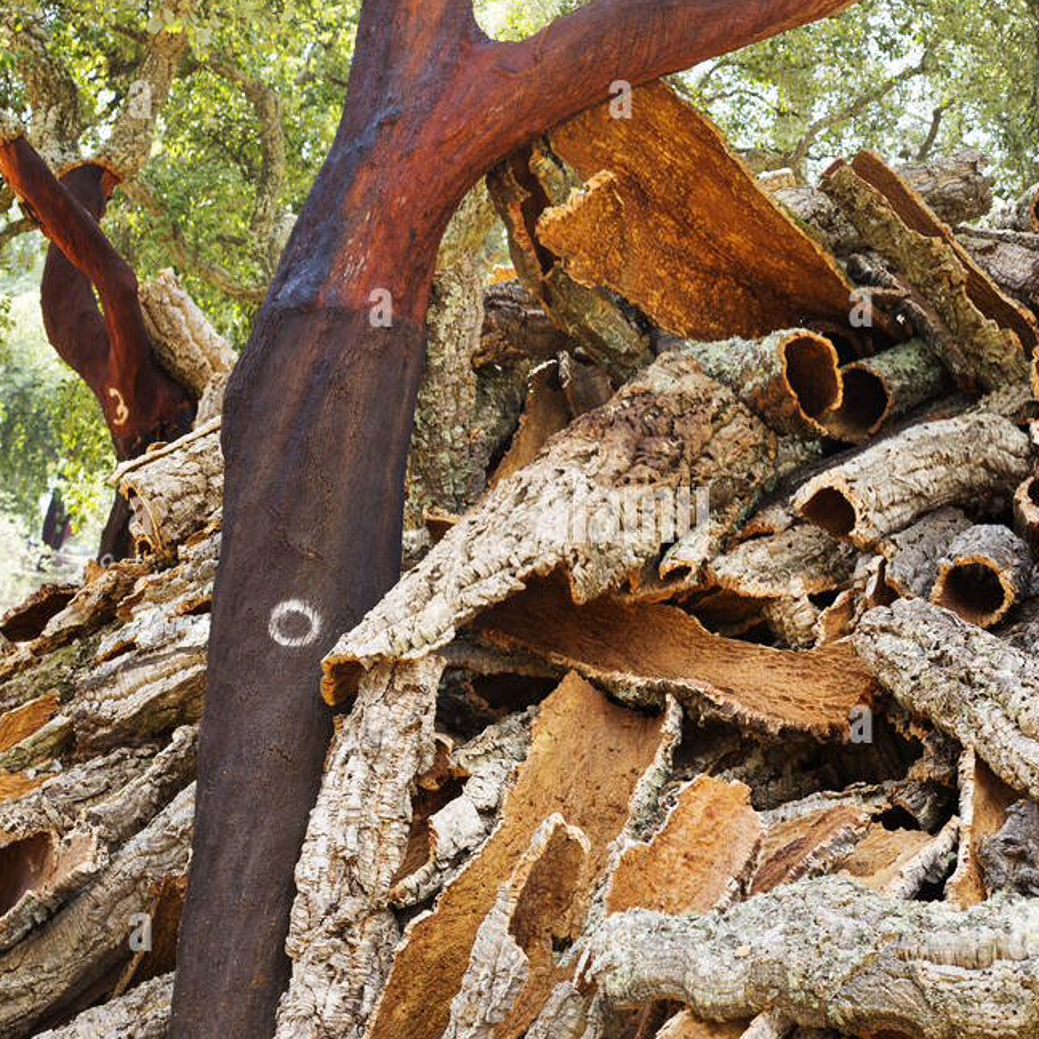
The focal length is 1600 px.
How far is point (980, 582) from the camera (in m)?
3.44
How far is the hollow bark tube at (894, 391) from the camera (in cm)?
418.0
